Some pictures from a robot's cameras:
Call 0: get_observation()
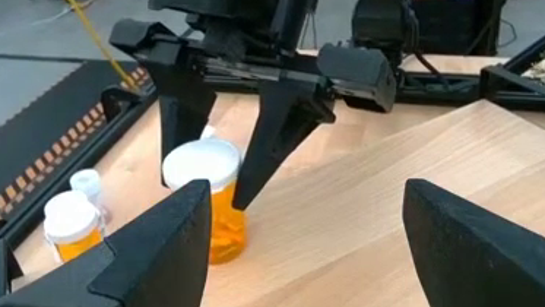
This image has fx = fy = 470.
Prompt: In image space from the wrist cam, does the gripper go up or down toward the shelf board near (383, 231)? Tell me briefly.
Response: It has to go down to point at the shelf board near (383, 231).

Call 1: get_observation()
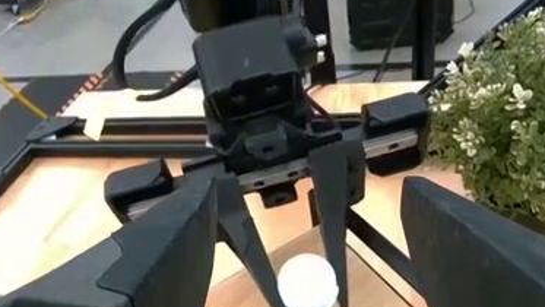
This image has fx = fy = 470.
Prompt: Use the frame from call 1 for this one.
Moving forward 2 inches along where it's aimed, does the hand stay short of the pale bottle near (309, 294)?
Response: Yep

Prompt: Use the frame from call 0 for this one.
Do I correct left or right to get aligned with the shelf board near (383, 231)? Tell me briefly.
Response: I'm going with right.

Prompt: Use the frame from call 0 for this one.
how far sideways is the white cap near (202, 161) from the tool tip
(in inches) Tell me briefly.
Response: Just about 1.9 inches left.

